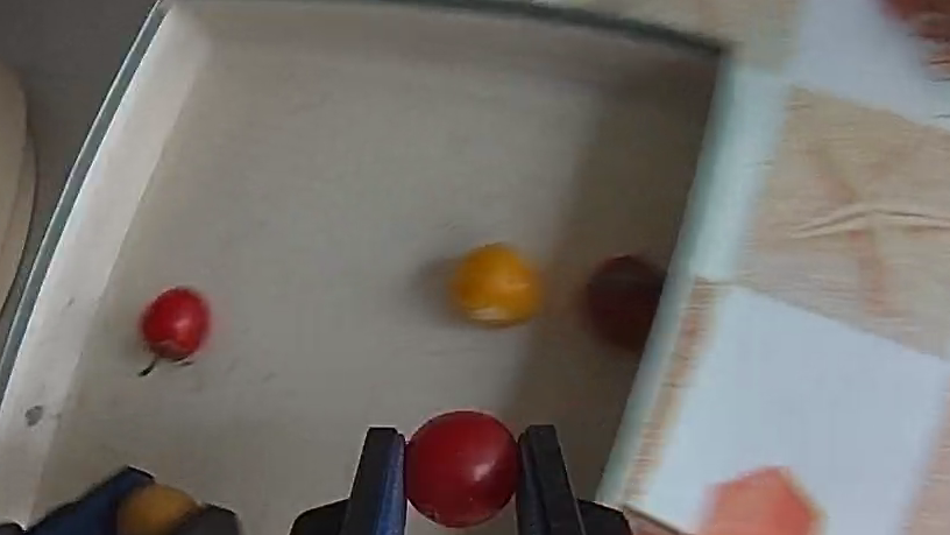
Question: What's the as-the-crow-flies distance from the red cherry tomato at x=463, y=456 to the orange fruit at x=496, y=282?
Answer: 6.8 cm

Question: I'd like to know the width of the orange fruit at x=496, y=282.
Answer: 2.2 cm

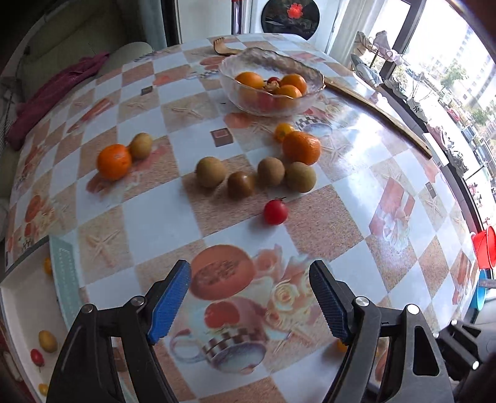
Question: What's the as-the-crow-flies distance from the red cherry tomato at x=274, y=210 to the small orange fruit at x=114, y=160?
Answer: 15.4 cm

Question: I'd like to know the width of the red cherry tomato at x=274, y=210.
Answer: 2.0 cm

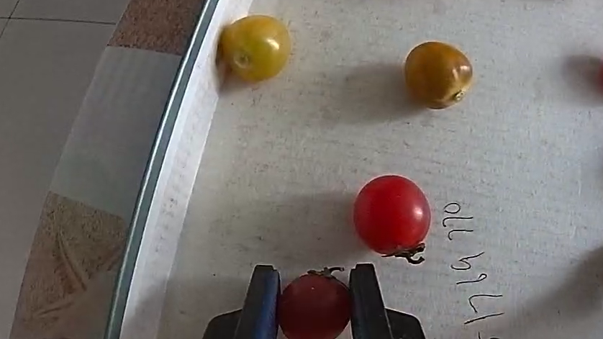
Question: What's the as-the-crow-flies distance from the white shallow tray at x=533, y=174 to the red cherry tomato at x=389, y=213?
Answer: 5.9 cm

